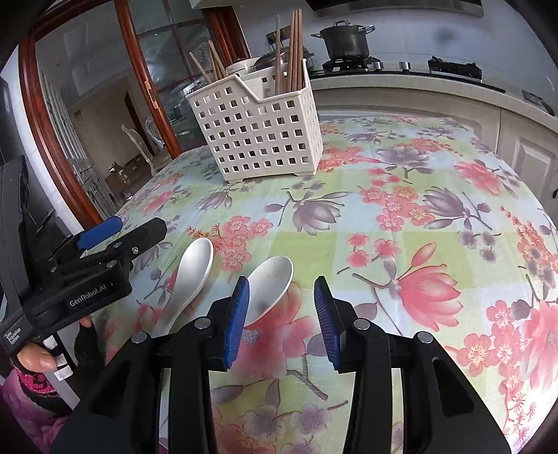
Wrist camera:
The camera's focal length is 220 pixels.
pixel x=145, y=115 or pixel x=419, y=88 in front = pixel x=419, y=88
greater camera distance (pixel x=266, y=163, pixel x=141, y=200) = pixel x=141, y=200
pixel x=115, y=156 depth (from camera) = 405.0 centimetres
pixel x=411, y=222 depth from viewpoint = 16.6 centimetres
pixel x=255, y=173 distance from lens = 28.9 centimetres
